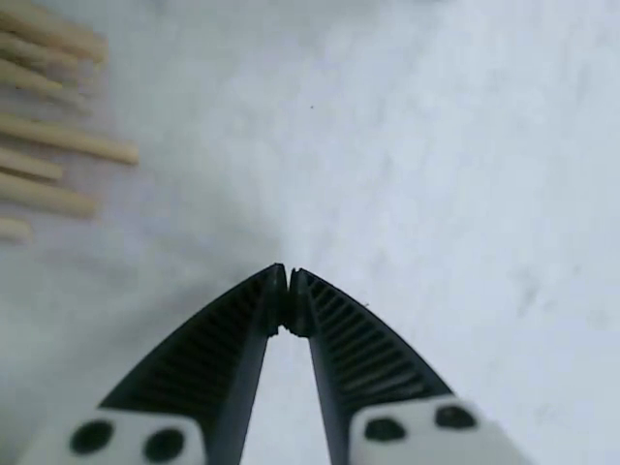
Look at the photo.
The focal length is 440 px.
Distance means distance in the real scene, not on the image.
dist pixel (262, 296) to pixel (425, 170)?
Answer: 88 mm
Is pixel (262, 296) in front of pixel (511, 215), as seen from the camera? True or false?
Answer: true
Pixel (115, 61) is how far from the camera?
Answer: 135 mm
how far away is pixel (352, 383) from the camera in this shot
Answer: 91 mm
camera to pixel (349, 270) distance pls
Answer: 166 mm
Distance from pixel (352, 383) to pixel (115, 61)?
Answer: 117 mm
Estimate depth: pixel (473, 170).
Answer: 178 mm
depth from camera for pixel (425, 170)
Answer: 171 mm
